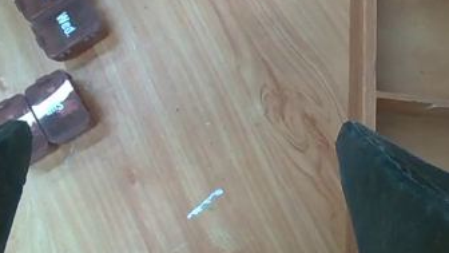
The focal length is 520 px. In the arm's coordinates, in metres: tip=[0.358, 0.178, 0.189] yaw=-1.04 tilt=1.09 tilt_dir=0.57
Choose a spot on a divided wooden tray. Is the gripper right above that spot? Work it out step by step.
Divided wooden tray: pixel (446, 71)
Spot straight below the gripper: (213, 162)
Gap right in the image ≈ 0.142 m
Gap up in the image ≈ 0.054 m
Image right, in the arm's axes = (cos(yaw), sin(yaw)) = (cos(-1.04), sin(-1.04)) = (0.506, -0.862)
Image up, in the arm's axes = (-sin(yaw), cos(yaw)) = (0.862, 0.506)
Move = gap right × image right + gap up × image up = 0.142 × (0.506, -0.862) + 0.054 × (0.862, 0.506) = (0.118, -0.095) m
Target = tip + move = (0.358, 0.178) + (0.118, -0.095) = (0.476, 0.083) m
Length of the move = √(0.118² + (-0.095)²) = 0.151 m
Lined up (within 0.02 m)? 0.151 ≥ 0.02, so no
